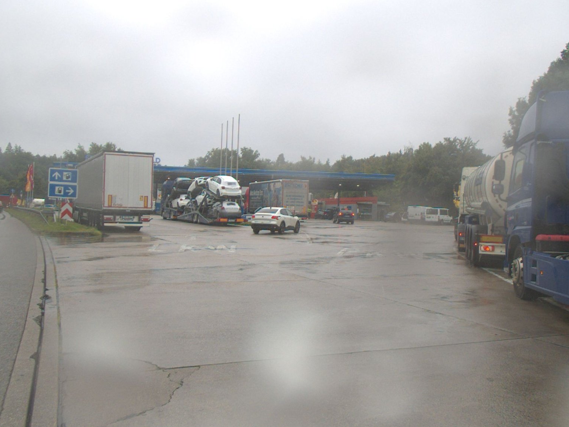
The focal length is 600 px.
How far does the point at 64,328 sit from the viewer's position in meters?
7.26

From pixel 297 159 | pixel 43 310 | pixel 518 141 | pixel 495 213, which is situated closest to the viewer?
pixel 43 310

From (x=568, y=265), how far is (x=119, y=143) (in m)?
25.9

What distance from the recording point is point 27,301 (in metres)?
9.11

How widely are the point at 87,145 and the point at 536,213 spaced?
90.6 feet

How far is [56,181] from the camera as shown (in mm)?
32671

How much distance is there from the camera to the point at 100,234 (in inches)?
1098

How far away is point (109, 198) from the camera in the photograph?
101ft

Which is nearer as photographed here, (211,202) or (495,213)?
(495,213)

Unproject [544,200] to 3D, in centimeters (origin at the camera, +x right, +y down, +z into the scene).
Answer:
(449, -22, 1038)

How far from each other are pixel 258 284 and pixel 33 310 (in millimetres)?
4423

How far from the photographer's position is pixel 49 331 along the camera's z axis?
7078 millimetres

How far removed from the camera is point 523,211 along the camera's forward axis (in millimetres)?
10785

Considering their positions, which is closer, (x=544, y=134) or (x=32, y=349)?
(x=32, y=349)

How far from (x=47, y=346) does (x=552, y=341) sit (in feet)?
19.1

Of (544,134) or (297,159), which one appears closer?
(544,134)

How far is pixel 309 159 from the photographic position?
55296 mm

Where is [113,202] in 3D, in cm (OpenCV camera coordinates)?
(-875, -53, 3078)

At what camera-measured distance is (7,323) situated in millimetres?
7483

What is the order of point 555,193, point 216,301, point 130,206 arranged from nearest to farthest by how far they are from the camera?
point 216,301 → point 555,193 → point 130,206

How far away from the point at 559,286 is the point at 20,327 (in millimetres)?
7448

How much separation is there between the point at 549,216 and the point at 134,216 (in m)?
24.4

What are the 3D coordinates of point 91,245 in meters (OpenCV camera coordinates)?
(-9.73, 1.51, 30.46)
